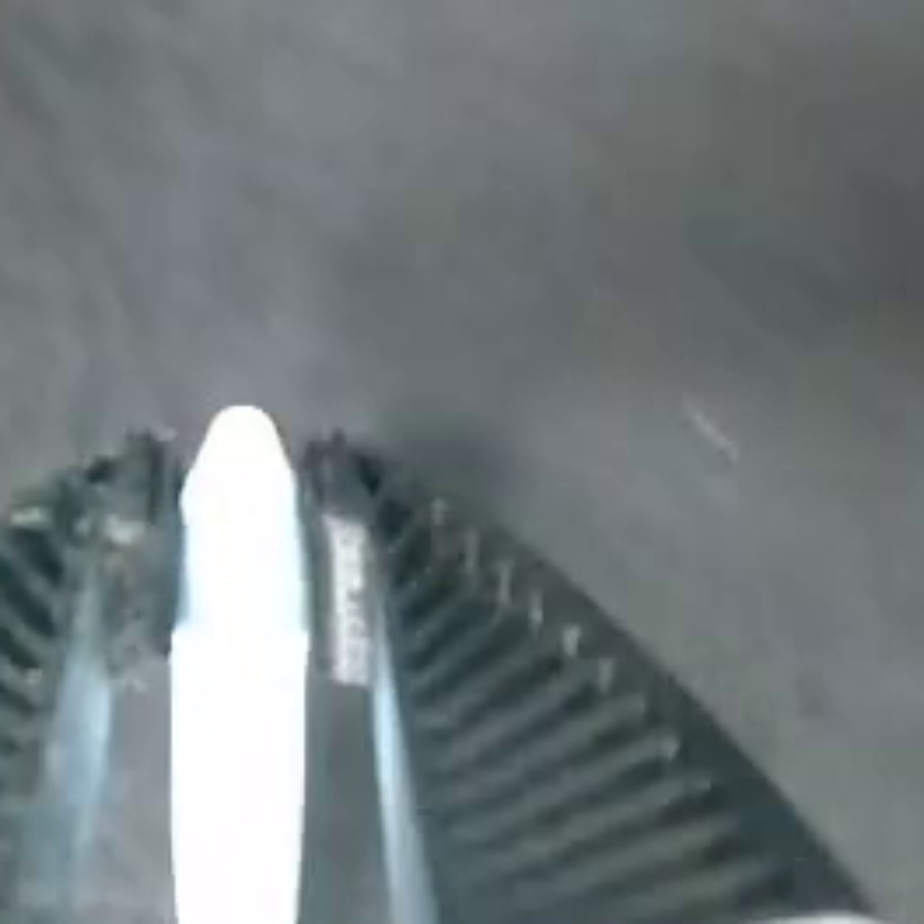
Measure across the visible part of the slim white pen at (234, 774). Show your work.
True span ≈ 1.1 cm
Edges: (174, 776), (303, 772)
Span in pixels = √((303 − 174)² + (776 − 772)²) = 129 px
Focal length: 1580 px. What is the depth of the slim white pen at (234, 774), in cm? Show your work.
Distance from the camera = focal length × true span / span in pixels = 1580 × 1.1 / 129 = 13.5 cm
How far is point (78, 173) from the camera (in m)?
0.131
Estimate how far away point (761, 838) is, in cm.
8.9
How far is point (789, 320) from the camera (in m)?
0.133
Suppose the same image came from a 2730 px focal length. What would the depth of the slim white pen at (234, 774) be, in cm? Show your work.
Distance from the camera = focal length × true span / span in pixels = 2730 × 1.1 / 129 = 23.3 cm
